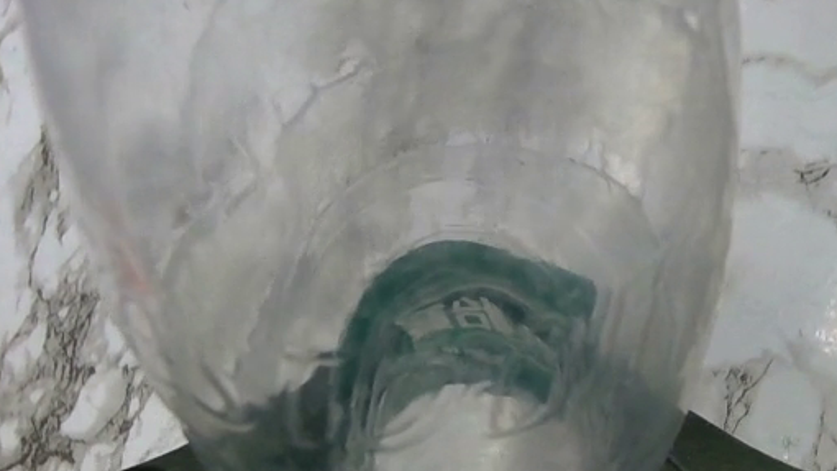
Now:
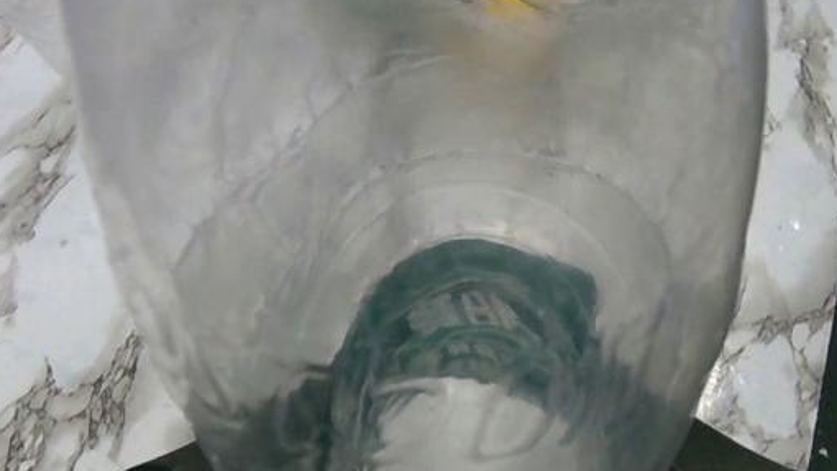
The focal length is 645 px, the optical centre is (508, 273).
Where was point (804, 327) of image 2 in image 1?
out of view
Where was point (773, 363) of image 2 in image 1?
out of view
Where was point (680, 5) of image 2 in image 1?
out of view
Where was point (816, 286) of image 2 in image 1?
out of view
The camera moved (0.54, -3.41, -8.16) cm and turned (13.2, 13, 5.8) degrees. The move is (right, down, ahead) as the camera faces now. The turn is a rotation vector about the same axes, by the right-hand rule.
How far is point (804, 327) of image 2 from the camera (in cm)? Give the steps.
In image 1: out of view, so can't triangulate
Depth ≈ 37.9 cm
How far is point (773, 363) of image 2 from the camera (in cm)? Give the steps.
In image 1: out of view, so can't triangulate
Depth ≈ 37.0 cm
